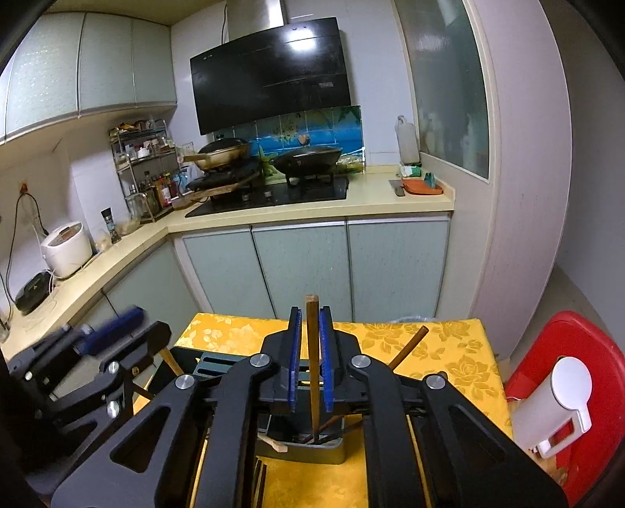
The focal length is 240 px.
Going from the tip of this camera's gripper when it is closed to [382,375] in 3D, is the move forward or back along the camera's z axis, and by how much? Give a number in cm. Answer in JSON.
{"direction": "back", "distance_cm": 6.0}

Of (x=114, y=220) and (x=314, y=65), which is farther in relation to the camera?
(x=114, y=220)

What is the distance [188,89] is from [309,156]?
106.0 centimetres

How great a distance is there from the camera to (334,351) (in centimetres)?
8.4

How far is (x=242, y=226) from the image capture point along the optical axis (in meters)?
0.912

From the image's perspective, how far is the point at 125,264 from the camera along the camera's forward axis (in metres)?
0.727

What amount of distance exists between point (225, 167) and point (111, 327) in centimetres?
106.6

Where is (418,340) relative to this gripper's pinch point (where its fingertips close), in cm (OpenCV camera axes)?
(8.3, 2.9, 3.7)

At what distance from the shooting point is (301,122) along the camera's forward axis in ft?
3.841

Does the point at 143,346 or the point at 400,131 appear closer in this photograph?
the point at 143,346

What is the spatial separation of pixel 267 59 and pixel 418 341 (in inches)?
51.93

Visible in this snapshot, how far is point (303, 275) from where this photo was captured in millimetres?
973

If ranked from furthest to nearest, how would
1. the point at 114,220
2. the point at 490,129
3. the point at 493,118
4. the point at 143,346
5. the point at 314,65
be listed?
the point at 114,220
the point at 314,65
the point at 490,129
the point at 493,118
the point at 143,346

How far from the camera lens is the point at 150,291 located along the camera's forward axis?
86.5 centimetres

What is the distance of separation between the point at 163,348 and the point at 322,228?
0.763 metres

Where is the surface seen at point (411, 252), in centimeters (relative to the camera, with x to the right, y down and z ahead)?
(37.6, -1.7, 84.3)

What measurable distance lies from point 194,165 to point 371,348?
1427 millimetres

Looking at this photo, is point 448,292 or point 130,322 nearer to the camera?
point 130,322

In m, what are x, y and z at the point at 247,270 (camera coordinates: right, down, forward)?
(-0.270, 0.057, 1.013)

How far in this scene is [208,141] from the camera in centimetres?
129.3

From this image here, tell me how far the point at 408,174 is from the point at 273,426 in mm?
1162

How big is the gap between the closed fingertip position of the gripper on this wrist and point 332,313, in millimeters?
950

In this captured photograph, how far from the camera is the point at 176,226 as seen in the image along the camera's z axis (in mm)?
958

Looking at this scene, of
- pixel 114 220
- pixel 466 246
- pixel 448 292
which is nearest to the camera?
pixel 466 246

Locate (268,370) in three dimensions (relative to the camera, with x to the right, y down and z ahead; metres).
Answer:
(-0.014, 0.038, 0.073)

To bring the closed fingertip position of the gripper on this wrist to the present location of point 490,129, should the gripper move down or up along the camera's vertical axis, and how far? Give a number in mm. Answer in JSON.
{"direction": "up", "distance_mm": 336}

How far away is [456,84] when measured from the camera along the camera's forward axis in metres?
0.494
